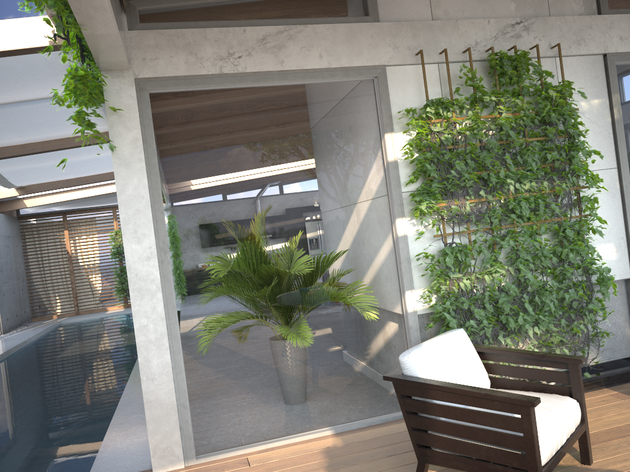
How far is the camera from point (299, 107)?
13.1ft

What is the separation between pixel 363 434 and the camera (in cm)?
387

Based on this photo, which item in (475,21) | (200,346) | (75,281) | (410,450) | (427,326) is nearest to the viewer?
(410,450)

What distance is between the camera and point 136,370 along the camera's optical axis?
719 cm

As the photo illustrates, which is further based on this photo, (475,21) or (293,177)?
(475,21)

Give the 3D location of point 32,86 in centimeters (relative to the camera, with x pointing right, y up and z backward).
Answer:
(-304, 161, -588)

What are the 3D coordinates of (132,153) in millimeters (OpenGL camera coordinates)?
(-1223, 555, -3657)

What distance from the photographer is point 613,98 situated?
15.1ft

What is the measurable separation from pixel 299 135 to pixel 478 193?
4.67 ft

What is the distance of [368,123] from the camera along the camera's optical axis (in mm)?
4121

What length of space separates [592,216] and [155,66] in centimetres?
351

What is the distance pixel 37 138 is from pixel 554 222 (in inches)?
294

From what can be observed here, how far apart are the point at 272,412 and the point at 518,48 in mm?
3416

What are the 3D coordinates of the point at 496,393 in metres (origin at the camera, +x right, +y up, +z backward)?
(0.85, -0.74, -2.55)

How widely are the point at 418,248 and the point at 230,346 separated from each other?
5.19ft

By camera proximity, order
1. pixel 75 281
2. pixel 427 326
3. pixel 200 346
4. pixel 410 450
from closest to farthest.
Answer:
pixel 410 450, pixel 200 346, pixel 427 326, pixel 75 281

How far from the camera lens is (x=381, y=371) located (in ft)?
13.4

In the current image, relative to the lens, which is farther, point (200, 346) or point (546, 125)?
point (546, 125)

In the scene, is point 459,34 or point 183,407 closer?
point 183,407

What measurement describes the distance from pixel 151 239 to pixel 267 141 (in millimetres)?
1068

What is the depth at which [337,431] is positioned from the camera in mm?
3956

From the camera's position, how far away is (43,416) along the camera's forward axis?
18.9ft

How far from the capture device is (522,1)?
4.44 meters
